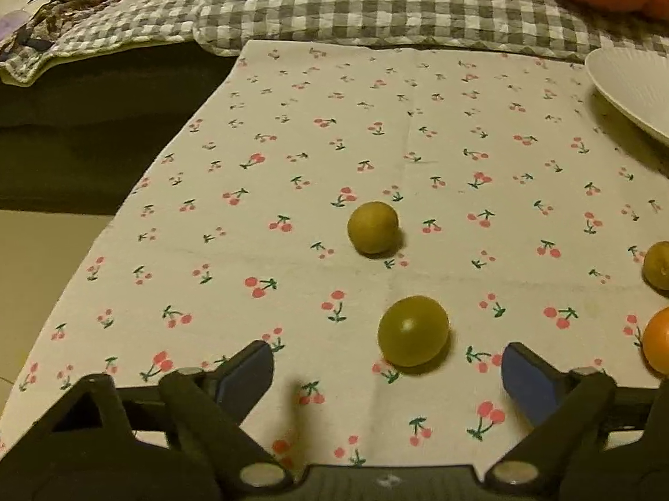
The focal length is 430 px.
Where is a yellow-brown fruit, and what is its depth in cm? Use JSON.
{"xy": [372, 227], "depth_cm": 21.9}
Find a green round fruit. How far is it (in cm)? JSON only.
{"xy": [413, 331], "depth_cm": 17.4}
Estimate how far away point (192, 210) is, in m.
0.253
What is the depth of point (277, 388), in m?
0.176
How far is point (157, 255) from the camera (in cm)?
22.7
